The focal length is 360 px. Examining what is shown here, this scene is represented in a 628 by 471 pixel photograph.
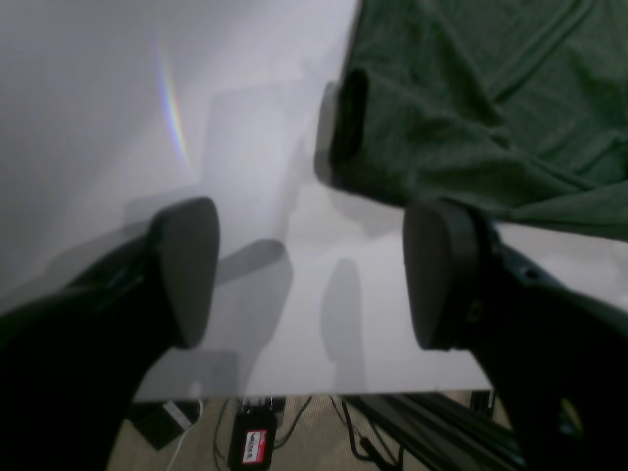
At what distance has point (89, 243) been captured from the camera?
12.6 centimetres

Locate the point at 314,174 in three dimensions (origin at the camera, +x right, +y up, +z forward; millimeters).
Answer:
(0, 28, 166)

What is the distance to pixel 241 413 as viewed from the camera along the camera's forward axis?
2.698 feet

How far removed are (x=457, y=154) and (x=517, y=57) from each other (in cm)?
9.0

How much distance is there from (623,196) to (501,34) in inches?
6.73

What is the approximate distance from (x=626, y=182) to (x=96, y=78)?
14.57 inches

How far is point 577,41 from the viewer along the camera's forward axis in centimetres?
25.7

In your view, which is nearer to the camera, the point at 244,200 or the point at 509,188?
the point at 244,200

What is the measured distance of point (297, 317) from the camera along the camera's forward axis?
0.16 metres

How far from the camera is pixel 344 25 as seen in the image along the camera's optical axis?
0.17 metres

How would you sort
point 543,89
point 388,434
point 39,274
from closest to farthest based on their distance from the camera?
point 39,274 → point 543,89 → point 388,434

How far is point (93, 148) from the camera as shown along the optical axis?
0.13m

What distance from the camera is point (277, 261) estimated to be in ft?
0.52

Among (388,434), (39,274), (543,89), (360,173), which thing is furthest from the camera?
(388,434)

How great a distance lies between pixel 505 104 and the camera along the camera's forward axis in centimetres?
22.2

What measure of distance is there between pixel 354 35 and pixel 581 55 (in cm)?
19.9

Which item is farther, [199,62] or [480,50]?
[480,50]

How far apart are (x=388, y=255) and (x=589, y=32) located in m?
0.25

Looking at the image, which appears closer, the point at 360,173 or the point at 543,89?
the point at 360,173

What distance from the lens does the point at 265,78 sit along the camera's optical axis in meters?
0.15

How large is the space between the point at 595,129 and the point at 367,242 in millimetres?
229

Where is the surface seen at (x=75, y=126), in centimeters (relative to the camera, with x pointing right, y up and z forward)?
(-8.3, 3.8, 12.4)

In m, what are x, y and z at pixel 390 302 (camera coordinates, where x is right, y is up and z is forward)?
(0.040, -0.035, 0.185)
